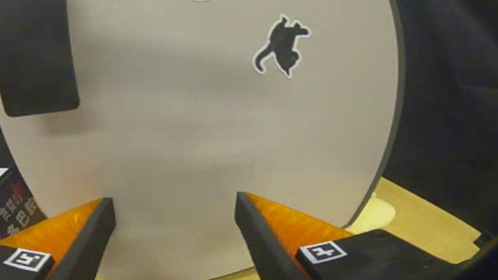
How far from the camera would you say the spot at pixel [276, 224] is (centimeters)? about 13.3 cm
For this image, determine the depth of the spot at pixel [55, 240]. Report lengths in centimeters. about 9.1 cm
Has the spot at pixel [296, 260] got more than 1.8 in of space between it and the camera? yes
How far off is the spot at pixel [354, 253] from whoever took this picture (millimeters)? about 91 mm
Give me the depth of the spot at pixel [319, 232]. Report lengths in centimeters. about 12.0 cm
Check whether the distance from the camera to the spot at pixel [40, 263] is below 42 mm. no
